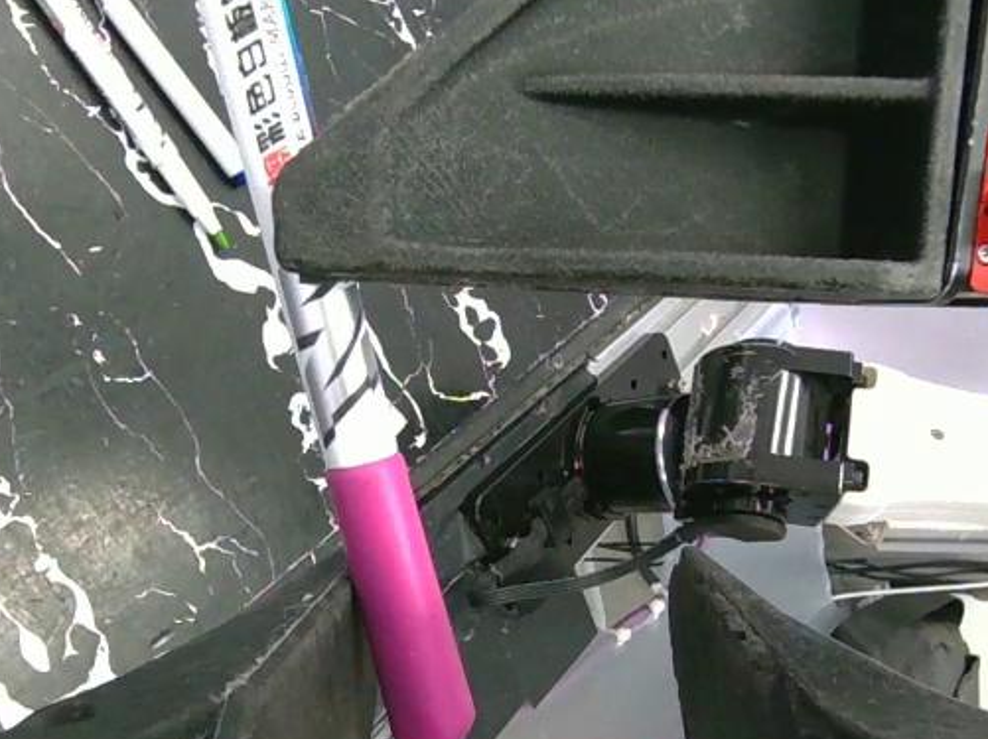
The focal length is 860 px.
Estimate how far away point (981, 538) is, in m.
0.671
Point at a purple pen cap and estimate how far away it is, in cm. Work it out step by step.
Location: (397, 600)
Edges: (363, 617), (443, 596)
Apparent size = √((443 - 363)² + (617 - 596)²) = 83 px
True size ≈ 1.2 cm
Depth = focal length · true size / apparent size = 860 · 1.2 / 83 = 12.4 cm
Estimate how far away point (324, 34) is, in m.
0.359
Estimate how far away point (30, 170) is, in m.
0.270
